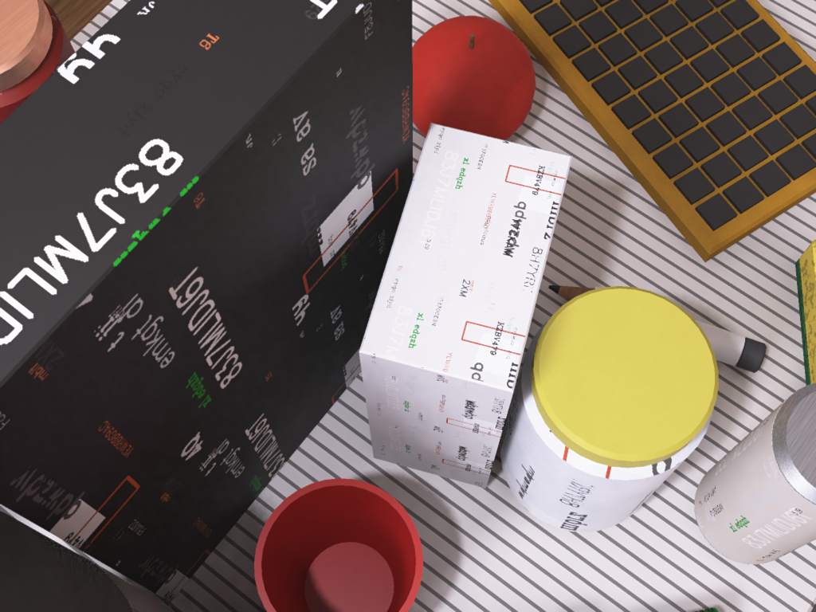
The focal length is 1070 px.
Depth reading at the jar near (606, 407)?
414 mm
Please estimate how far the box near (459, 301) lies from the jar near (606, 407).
71 mm
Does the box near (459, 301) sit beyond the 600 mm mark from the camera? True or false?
false
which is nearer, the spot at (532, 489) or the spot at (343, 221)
the spot at (343, 221)
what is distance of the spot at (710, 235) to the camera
580 mm
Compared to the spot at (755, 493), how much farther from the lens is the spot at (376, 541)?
68 mm
